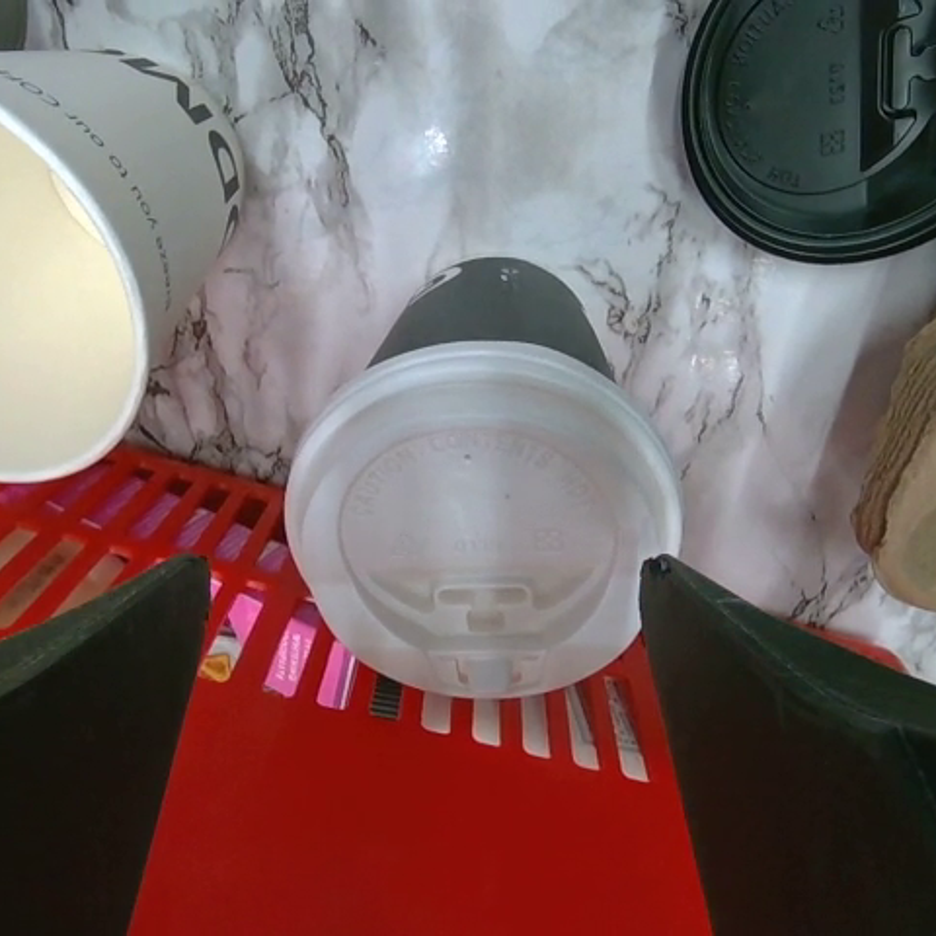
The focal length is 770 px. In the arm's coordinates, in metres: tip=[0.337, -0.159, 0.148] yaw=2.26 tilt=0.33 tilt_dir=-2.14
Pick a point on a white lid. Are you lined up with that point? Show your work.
White lid: pixel (482, 496)
Where the gripper would land: (433, 526)
Gap right in the image ≈ 0.011 m
Gap up in the image ≈ 0.008 m
Image right, in the arm's axes = (cos(yaw), sin(yaw)) = (cos(2.26), sin(2.26)) = (-0.636, 0.772)
Image up, in the arm's axes = (-sin(yaw), cos(yaw)) = (-0.772, -0.636)
Move = gap right × image right + gap up × image up = 0.011 × (-0.636, 0.772) + 0.008 × (-0.772, -0.636) = (-0.013, 0.003) m
Goal = tip + move = (0.337, -0.159) + (-0.013, 0.003) = (0.324, -0.156) m
Length of the move = √((-0.013)² + 0.003²) = 0.013 m
Lined up (within 0.02 m)? 0.013 < 0.02, so yes
